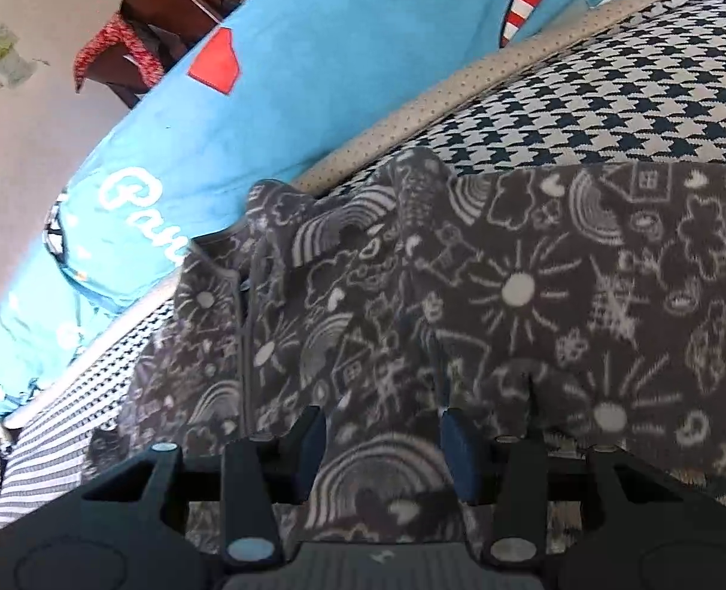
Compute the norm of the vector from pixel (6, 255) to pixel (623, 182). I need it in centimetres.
Approximately 175.6 centimetres.

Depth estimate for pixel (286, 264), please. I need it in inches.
Maybe 11.9 inches.

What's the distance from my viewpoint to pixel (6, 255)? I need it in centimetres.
Depth: 122.4 centimetres.

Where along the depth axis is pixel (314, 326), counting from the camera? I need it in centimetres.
Close to 27.2 centimetres.

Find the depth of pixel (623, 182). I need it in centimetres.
It's about 18.2 centimetres away.

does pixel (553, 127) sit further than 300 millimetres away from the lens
No.

